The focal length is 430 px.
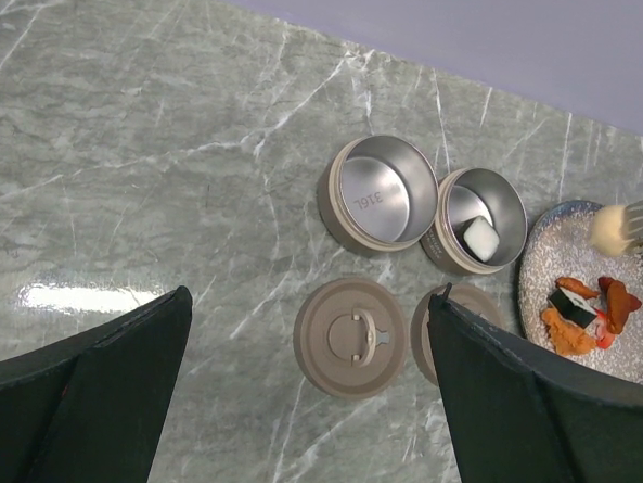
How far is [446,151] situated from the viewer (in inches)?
20.18

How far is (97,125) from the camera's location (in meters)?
0.37

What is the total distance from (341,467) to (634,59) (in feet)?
1.90

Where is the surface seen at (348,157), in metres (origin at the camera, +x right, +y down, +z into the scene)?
(0.028, -0.085, 0.434)

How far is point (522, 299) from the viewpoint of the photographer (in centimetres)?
49.3

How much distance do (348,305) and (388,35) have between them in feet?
1.02

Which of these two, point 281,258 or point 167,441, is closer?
point 167,441

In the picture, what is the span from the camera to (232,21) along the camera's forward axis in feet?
1.44

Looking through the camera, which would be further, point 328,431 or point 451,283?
point 451,283

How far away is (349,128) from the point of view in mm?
467

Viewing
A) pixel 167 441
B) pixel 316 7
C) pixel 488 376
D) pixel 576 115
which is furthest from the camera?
pixel 576 115

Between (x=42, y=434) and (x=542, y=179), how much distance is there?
0.61 metres

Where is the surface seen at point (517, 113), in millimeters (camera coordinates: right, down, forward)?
(266, -173, 573)

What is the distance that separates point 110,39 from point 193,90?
83 millimetres

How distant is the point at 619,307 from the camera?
20.69 inches

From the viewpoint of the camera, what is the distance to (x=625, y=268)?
1.914 feet

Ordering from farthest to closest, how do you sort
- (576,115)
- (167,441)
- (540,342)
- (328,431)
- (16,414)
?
1. (576,115)
2. (540,342)
3. (328,431)
4. (167,441)
5. (16,414)

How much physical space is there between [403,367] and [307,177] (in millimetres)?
220

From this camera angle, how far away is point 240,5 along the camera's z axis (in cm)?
44.5

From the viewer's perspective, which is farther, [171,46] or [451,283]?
[451,283]

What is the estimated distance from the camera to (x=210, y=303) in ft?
1.24

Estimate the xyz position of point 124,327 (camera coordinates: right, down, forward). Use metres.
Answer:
(-0.050, 0.022, 0.106)

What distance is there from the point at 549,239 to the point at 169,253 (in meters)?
0.46
